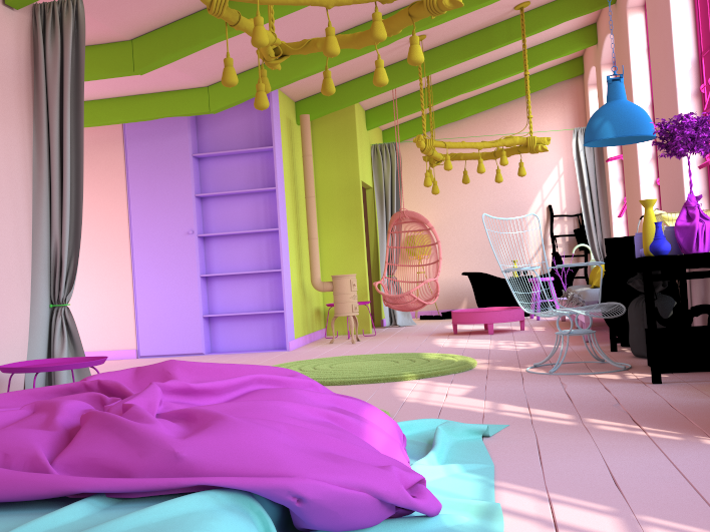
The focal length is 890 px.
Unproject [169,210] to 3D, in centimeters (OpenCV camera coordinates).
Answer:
(-216, -65, 1028)

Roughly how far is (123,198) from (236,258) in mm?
1519

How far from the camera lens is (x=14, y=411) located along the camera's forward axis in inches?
125

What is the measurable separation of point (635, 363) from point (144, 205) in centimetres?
588

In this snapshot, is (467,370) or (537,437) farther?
(467,370)

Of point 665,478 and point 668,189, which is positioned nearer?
point 665,478

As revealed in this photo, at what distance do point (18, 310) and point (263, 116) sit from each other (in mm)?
5489

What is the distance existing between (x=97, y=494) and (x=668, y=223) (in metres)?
5.50

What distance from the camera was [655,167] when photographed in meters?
10.1

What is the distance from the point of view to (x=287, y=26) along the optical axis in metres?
8.43

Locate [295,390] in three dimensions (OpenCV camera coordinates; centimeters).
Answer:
(-24, 50, 356)

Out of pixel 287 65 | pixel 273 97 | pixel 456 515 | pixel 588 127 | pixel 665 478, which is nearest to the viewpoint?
pixel 456 515

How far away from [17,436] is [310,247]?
8213 mm

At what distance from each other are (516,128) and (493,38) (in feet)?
14.0

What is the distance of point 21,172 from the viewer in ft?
18.1

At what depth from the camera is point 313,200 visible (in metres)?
10.8

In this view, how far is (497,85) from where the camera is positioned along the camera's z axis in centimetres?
1478

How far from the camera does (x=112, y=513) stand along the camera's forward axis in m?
2.39

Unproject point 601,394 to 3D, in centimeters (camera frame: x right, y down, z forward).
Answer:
(149, 78, 551)

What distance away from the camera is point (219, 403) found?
132 inches

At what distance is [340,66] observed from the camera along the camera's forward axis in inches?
410

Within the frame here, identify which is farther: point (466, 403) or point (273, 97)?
point (273, 97)

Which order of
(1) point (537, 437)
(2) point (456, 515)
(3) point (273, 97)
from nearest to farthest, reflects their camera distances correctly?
(2) point (456, 515) < (1) point (537, 437) < (3) point (273, 97)
